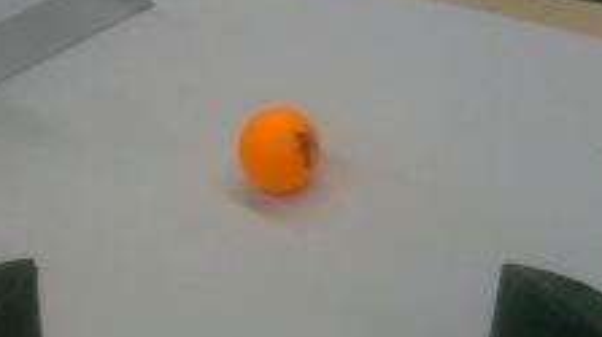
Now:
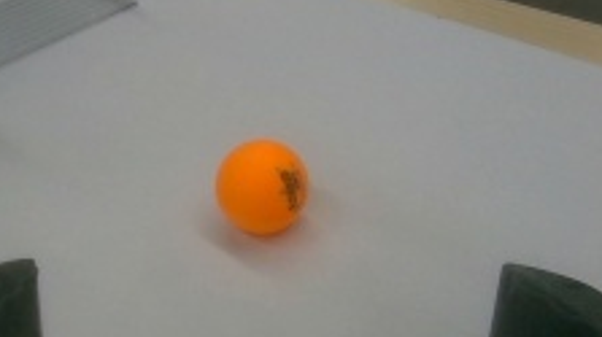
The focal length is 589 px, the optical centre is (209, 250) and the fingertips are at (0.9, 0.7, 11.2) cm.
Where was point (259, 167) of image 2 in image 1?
[276, 131]
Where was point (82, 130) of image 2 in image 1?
[112, 115]
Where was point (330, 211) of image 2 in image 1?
[343, 173]
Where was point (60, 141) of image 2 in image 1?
[93, 125]
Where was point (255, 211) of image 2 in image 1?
[273, 171]
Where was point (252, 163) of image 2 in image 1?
[270, 127]
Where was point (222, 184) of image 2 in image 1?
[244, 148]
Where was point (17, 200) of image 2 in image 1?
[57, 177]
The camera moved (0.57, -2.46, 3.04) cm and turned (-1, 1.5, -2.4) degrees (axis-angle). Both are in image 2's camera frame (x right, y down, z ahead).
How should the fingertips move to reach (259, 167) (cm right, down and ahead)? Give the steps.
Same point in image 1: (276, 131)
Lens distortion: small
Corrected for the turn = (276, 131) rotated by (1, -1.5, 2.4) degrees = (266, 123)
Parallax in y = 123 - 167 = -44 px
Pixels from centre = 123 - 250 = -127 px
Depth = (focal length · move down - pixels from centre · move ahead) / parallax = (589 · (-2.46) - (-127) · 3.04) / (-44) = (-1448.94 - (-386.08)) / (-44) = -1062.86 / (-44) = 24.2 cm
Right of the camera = (x - centre x) · depth / focal length = (259 - 209) · 24.2 / 589 = 2.1 cm
Down from the camera = (y - centre y) · depth / focal length = (167 - 250) · 24.2 / 589 = -3.4 cm
From the fingertips = (right, down, depth) - fingertips = (2.1, -3.4, 24.2) - (0.9, 0.7, 11.2) = (1.2, -4.1, 13.0) cm
If I closed now, would that point be between the fingertips? no
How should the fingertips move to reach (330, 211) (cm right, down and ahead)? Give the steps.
Same point in image 1: (343, 173)
Lens distortion: small
Corrected for the turn = (343, 173) rotated by (1, -1.5, 2.4) degrees = (330, 168)
Parallax in y = 168 - 211 = -43 px
Pixels from centre = 168 - 250 = -82 px
Depth = (focal length · move down - pixels from centre · move ahead) / parallax = (589 · (-2.46) - (-82) · 3.04) / (-43) = (-1448.94 - (-249.28)) / (-43) = -1199.66 / (-43) = 27.9 cm
Right of the camera = (x - centre x) · depth / focal length = (330 - 209) · 27.9 / 589 = 5.7 cm
Down from the camera = (y - centre y) · depth / focal length = (211 - 250) · 27.9 / 589 = -1.8 cm
From the fingertips = (right, down, depth) - fingertips = (5.7, -1.8, 27.9) - (0.9, 0.7, 11.2) = (4.8, -2.5, 16.7) cm
If I closed now, would that point be between the fingertips? no
